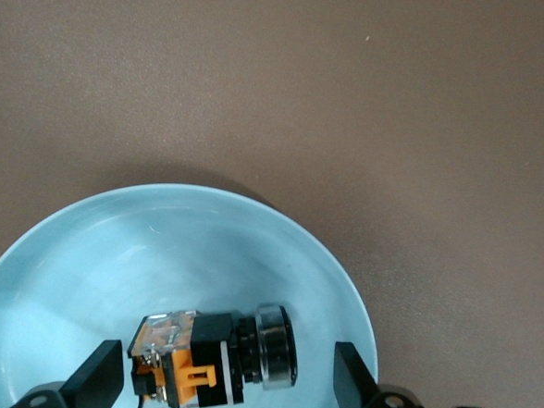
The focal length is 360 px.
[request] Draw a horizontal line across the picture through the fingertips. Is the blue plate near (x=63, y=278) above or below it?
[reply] above
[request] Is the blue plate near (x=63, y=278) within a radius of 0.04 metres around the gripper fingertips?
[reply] no
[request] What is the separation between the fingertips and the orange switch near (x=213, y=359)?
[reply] 1.0 inches
